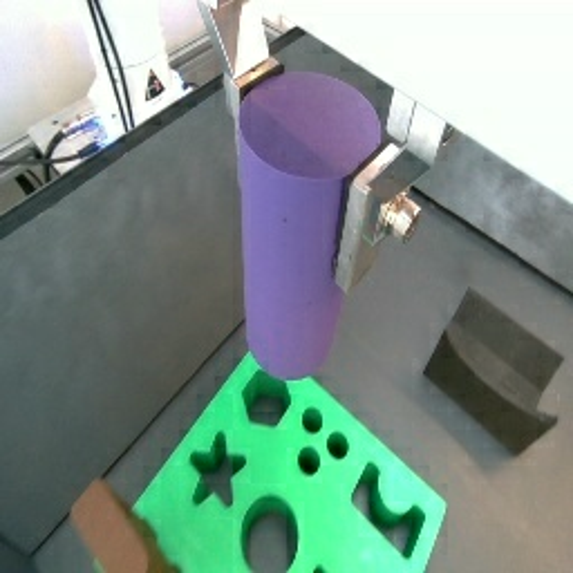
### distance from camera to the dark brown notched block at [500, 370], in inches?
~17.1in

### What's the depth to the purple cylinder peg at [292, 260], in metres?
~0.135m

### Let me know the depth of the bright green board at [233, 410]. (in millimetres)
~369mm

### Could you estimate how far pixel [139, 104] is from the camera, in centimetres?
~53.9cm

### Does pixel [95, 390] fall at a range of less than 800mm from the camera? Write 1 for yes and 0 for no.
1

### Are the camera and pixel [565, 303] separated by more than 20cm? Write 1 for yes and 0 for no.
1

